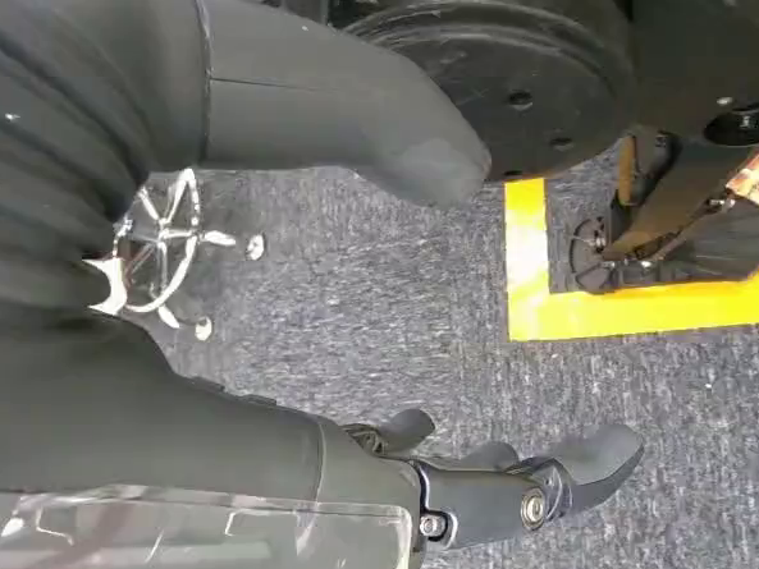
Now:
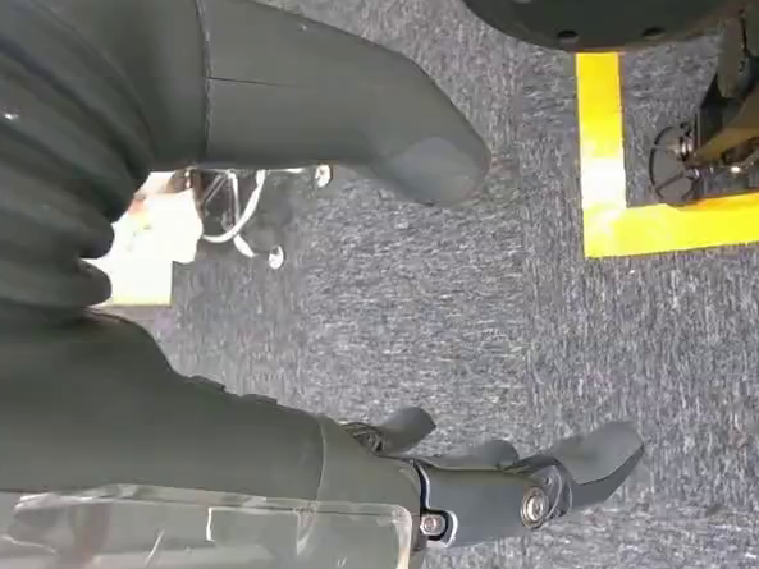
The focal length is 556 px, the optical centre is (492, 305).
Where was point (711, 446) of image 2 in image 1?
[630, 534]
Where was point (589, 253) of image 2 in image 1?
[513, 337]
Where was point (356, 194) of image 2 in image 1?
[289, 269]
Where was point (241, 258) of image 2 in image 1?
[166, 329]
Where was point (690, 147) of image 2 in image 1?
[603, 241]
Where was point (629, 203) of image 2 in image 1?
[551, 290]
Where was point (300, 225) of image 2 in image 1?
[230, 297]
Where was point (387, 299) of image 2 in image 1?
[315, 376]
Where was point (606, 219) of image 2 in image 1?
[529, 304]
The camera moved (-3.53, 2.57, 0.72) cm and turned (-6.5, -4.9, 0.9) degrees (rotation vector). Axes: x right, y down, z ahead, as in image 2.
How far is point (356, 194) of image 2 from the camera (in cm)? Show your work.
Same point in image 1: (289, 269)
Lens distortion: small
Corrected for the turn = (289, 269) rotated by (6.5, 4.9, -0.9) degrees = (338, 210)
Shift in x = 338 − 356 = -18 px
Pixels from centre = 338 − 492 = -154 px
Depth = (focal length × move right − pixels from centre × move ahead) ÷ shift = (556 × (-3.53) − (-154) × 0.72) ÷ (-18) = (-1962.68 − (-110.88)) ÷ (-18) = -1851.8 ÷ (-18) = 102.9 cm
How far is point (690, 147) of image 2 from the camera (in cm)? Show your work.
Same point in image 1: (603, 241)
Lens distortion: small
Corrected for the turn = (603, 241) rotated by (6.5, 4.9, -0.9) degrees = (655, 172)
Shift in x = 655 − 690 = -35 px
Pixels from centre = 655 − 492 = 163 px
Depth = (focal length × move right − pixels from centre × move ahead) ÷ shift = (556 × (-3.53) − 163 × 0.72) ÷ (-35) = (-1962.68 − 117.36) ÷ (-35) = -2080.04 ÷ (-35) = 59.4 cm
